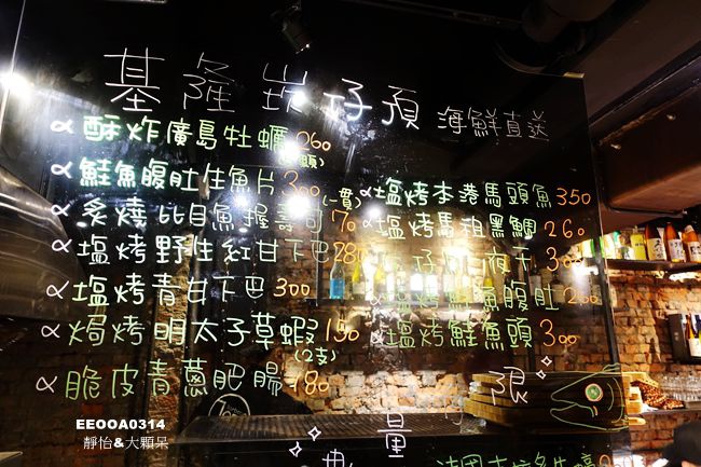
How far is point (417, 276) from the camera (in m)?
3.009
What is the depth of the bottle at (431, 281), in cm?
305.0
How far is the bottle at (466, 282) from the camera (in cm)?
307.0
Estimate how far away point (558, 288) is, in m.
3.109
